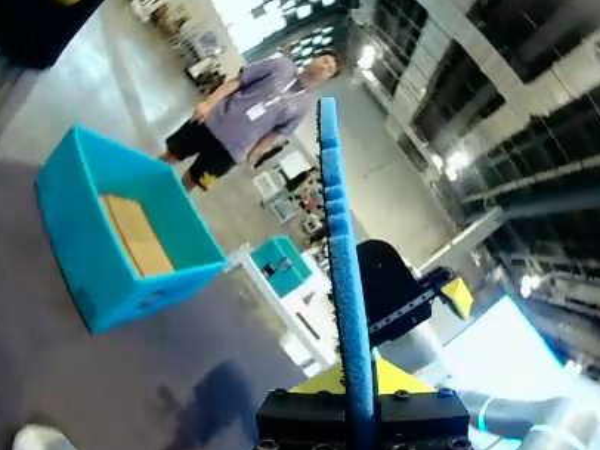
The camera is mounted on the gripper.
Q: How far apart, point to point, are pixel [507, 211] and the insole located at [348, 323]?
(A) 7.49 m
(B) 13.16 m
A: (A) 7.49 m
Q: Work out how far pixel [482, 135] is from the camera's viewpoint.
(A) 5.43 m
(B) 2.53 m
(C) 1.18 m
(D) 0.55 m
A: (A) 5.43 m
Q: camera-to-pixel [132, 65] minus camera-to-insole located at [348, 323]?
(A) 3.97 m
(B) 7.76 m
A: (A) 3.97 m
